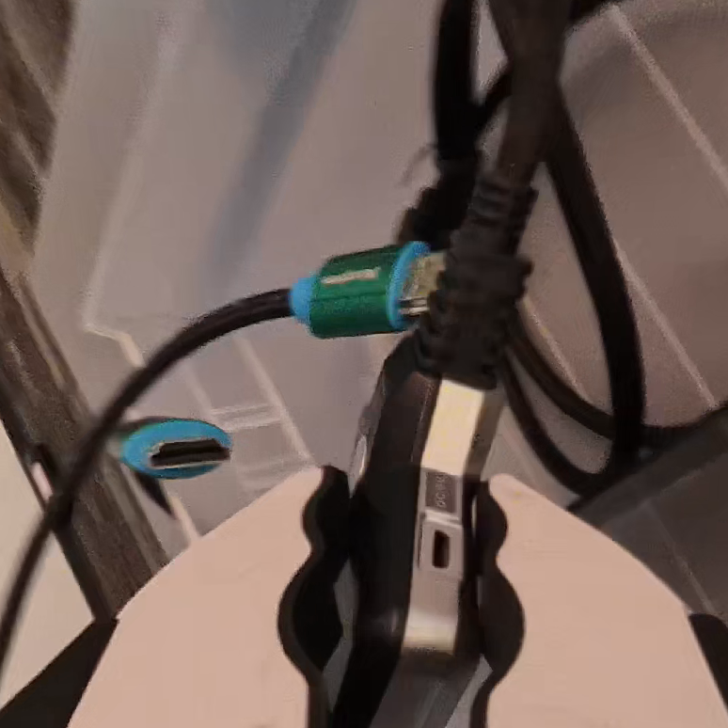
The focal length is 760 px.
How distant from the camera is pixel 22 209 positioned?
8.616 feet

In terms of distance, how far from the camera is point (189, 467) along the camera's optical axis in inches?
7.59

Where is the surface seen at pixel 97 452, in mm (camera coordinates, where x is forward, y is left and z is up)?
(213, 72, -27)

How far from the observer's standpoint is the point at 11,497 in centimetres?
284.0

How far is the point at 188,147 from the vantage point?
0.40 metres

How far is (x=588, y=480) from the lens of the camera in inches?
8.90

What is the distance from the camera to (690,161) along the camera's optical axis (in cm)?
21.5

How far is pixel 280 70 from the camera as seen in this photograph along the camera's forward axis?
34.2cm

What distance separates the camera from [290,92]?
0.34m

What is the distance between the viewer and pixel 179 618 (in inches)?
3.55
